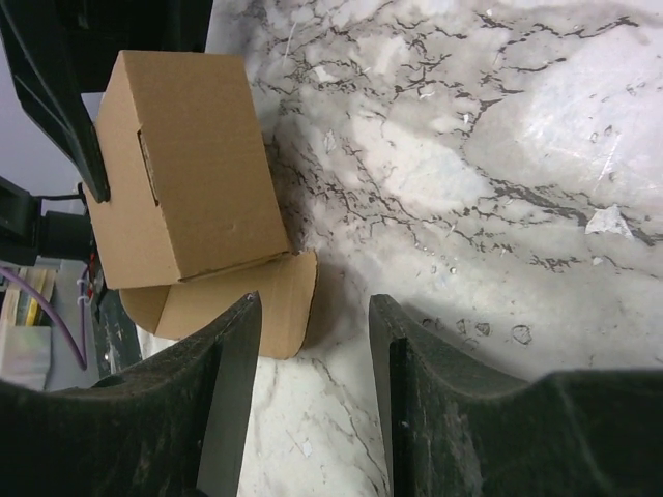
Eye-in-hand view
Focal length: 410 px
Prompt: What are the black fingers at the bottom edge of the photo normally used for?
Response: They are normally used for gripping and picking up objects.

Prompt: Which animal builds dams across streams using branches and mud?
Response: The beaver builds dams across streams.

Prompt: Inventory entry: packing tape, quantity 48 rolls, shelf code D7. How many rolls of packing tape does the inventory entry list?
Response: The entry lists 48 rolls of packing tape.

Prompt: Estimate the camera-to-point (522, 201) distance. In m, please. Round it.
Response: about 0.12 m

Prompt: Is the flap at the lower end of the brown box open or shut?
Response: The flap is open.

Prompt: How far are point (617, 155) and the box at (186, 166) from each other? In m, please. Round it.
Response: about 0.14 m

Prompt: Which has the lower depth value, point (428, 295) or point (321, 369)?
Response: point (428, 295)

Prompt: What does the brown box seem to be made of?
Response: It seems to be made of cardboard.

